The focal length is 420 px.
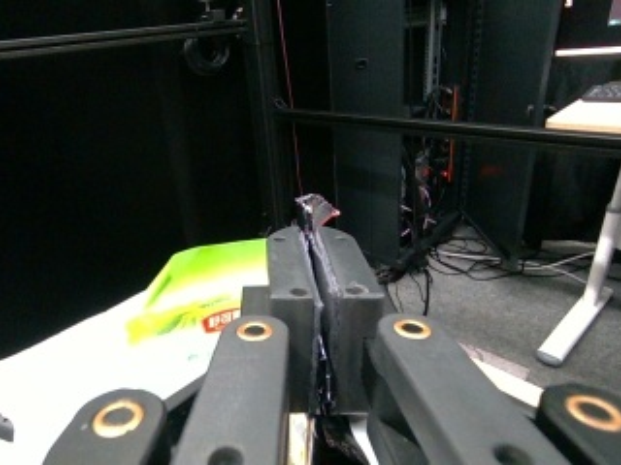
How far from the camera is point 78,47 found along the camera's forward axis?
100.8 cm

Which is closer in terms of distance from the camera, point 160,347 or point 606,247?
point 160,347

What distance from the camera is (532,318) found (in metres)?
1.557

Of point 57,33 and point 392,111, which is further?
point 392,111

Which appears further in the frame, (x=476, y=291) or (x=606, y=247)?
(x=476, y=291)

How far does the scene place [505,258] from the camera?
1.747 metres

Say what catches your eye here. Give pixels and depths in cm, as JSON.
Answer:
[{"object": "white desk leg", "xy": [592, 285], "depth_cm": 153.1}]

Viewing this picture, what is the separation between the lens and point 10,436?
31.2cm

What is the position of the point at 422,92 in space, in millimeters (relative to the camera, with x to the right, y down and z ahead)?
(479, -611, 1881)

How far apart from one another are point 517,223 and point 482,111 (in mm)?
479

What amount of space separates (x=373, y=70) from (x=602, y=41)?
2.152 feet

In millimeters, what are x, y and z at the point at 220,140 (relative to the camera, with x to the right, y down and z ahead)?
(-324, -329, 1485)

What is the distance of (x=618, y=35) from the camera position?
4.204ft

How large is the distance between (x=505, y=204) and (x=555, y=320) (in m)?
0.463

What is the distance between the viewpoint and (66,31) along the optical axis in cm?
103.1

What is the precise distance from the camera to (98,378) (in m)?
0.452

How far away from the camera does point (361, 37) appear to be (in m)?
1.467

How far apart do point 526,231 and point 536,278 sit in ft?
0.693
